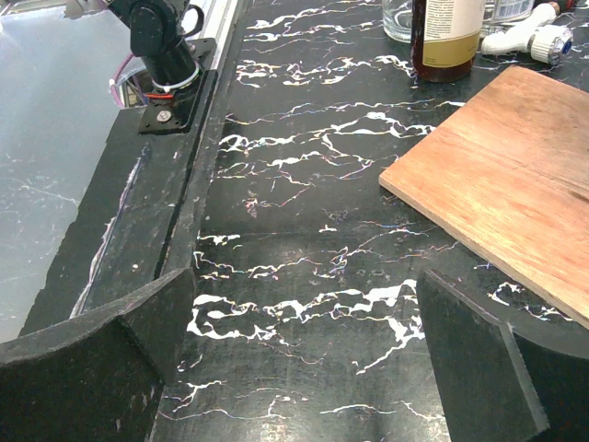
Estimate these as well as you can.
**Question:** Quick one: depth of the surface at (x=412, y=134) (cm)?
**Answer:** The camera is 42.7cm from the surface at (x=412, y=134).

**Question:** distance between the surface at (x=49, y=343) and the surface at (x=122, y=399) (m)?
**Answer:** It comes to 0.025m.

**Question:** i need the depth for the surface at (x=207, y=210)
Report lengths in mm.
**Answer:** Looks like 423mm.

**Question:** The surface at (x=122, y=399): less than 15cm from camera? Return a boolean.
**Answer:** True

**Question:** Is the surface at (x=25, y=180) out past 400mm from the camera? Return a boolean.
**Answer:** True

